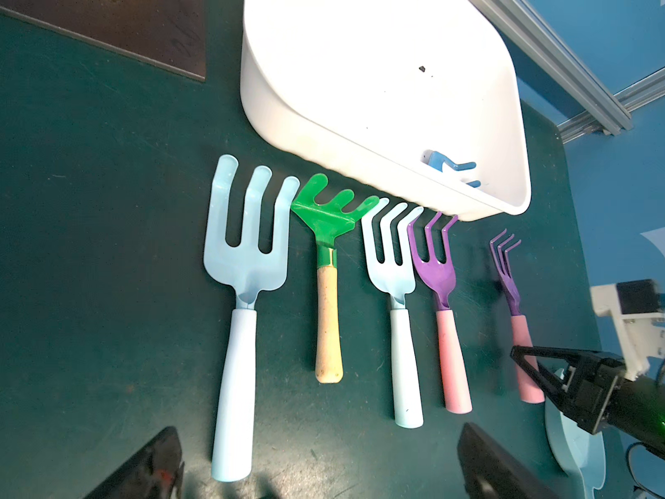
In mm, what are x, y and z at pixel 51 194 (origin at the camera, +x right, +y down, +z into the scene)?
(-173, -32, 166)

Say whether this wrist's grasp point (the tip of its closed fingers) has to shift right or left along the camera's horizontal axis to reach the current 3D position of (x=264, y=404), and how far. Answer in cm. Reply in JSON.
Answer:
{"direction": "left", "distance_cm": 4.8}

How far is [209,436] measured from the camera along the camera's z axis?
180 mm

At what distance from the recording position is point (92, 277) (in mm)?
167

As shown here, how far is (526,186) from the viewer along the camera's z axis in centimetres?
34.5

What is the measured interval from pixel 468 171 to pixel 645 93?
0.49 m

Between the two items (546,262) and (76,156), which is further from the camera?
(546,262)

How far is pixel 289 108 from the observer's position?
0.20m

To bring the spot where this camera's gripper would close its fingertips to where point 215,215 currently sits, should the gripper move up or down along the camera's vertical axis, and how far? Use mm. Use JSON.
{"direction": "up", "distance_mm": 79}

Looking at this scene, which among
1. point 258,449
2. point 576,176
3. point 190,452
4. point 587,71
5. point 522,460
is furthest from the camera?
point 576,176

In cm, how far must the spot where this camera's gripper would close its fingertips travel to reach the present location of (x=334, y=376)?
12.5

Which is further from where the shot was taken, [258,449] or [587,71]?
[587,71]

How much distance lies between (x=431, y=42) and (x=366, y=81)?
0.13m

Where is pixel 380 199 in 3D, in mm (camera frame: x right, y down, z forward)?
(47, -45, 281)

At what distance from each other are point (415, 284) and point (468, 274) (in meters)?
0.10

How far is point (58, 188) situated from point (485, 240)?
459mm

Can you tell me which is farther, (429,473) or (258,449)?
(429,473)

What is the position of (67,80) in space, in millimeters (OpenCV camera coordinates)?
(-177, -105, 183)

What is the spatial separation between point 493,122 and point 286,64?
0.28 meters

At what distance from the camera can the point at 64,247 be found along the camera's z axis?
0.535 feet

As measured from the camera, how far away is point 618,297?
0.29 m

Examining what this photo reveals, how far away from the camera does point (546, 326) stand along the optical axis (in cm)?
45.8

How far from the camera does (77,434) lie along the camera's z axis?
14.7 centimetres

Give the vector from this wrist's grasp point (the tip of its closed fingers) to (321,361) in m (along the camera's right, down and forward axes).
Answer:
(-0.005, 0.028, 0.122)

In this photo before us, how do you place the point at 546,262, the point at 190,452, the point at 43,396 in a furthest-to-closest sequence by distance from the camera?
the point at 546,262
the point at 190,452
the point at 43,396

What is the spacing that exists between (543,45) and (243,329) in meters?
0.61

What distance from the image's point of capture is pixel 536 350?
0.34 meters
